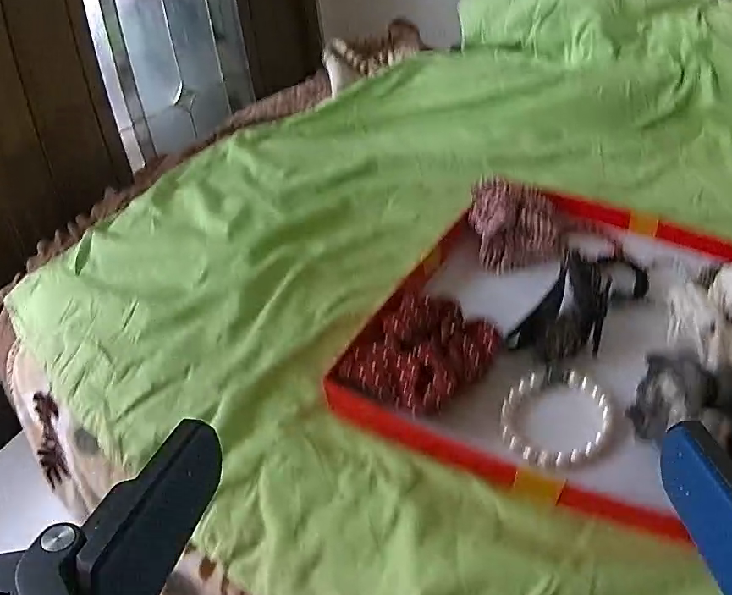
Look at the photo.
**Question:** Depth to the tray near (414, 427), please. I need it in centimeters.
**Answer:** 26.9 cm

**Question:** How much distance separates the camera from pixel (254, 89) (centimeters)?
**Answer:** 114.3 cm

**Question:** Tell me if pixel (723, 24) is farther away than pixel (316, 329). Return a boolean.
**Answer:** true

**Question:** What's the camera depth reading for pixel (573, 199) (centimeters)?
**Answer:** 42.1 cm

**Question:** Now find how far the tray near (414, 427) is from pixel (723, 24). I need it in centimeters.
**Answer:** 67.8 cm

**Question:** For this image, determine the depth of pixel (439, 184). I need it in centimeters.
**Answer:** 49.1 cm

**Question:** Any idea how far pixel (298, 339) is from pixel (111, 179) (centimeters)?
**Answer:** 78.8 cm

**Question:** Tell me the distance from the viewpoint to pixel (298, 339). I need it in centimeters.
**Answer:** 35.5 cm

